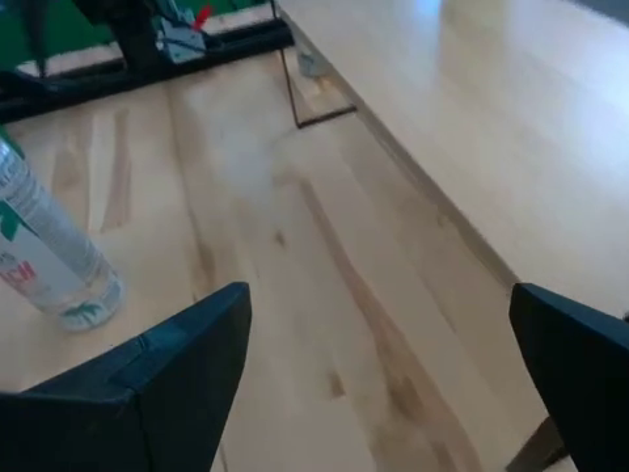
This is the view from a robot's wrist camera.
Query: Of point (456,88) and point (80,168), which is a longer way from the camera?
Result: point (80,168)
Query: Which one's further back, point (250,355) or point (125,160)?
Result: point (125,160)
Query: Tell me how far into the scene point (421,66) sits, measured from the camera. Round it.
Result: 27 cm
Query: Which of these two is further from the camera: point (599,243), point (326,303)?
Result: point (326,303)
